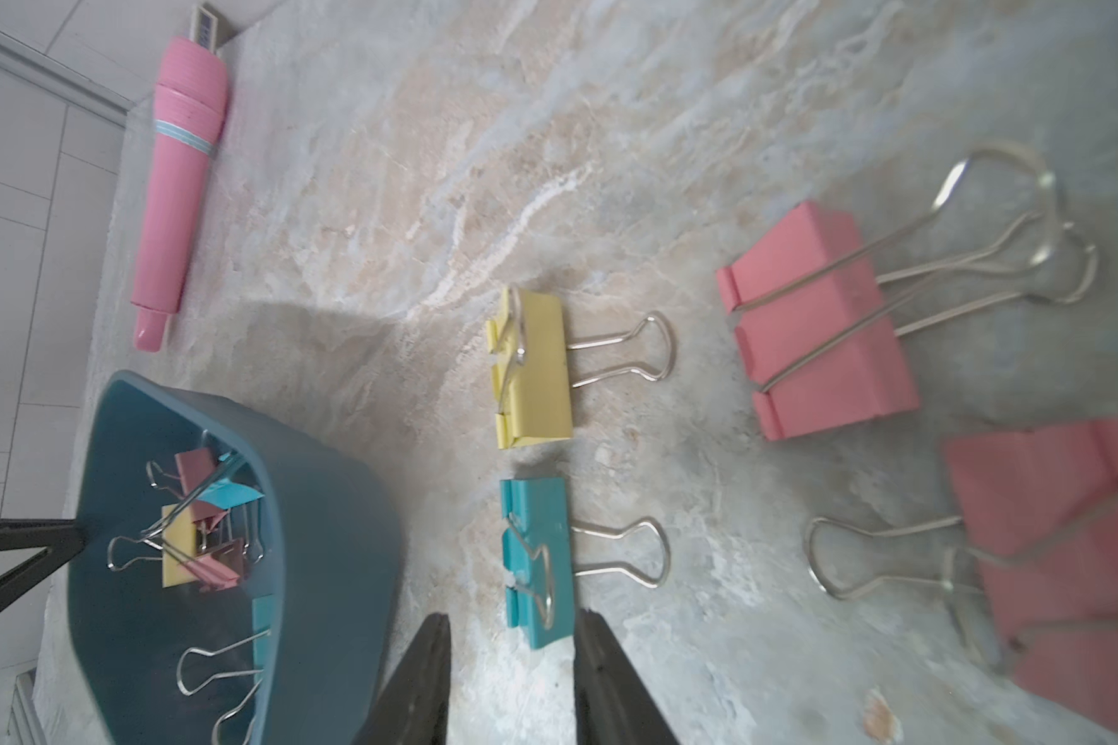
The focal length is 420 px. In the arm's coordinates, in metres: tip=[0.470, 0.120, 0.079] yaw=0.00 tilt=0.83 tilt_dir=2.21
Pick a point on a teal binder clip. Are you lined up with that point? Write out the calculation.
Teal binder clip: at (540, 596)
Spot straight below the gripper: (613, 574)
Error right in the image ≈ -0.019 m
Error up in the image ≈ -0.006 m
Image right, in the arm's axes = (cos(yaw), sin(yaw)) = (cos(0.00), sin(0.00)) = (1.000, 0.000)
Image up, in the arm's axes = (-sin(yaw), cos(yaw)) = (0.000, 1.000)
Move = error right · image right + error up · image up = -0.019 · (1.000, 0.000) + (-0.006) · (0.000, 1.000) = (-0.019, -0.006) m
New position = tip + move = (0.470, 0.120) + (-0.019, -0.006) = (0.451, 0.114) m
Length of the move = √((-0.019)² + (-0.006)²) = 0.01992 m
Lined up (within 0.02 m)? 0.01992 < 0.02, so yes
